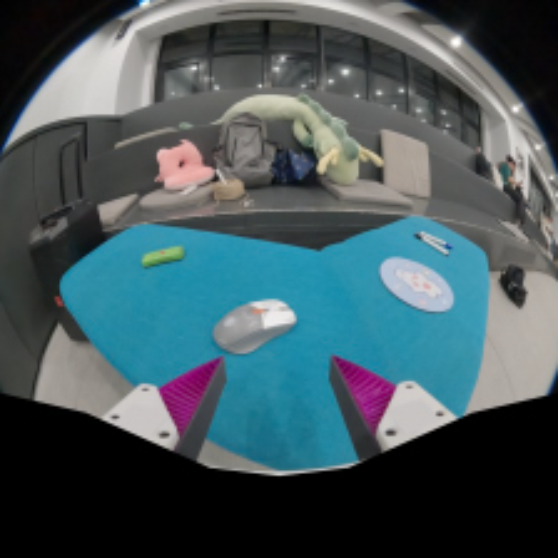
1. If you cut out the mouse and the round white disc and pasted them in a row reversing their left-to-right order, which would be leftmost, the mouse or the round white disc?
the round white disc
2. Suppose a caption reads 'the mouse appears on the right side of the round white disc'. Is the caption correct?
no
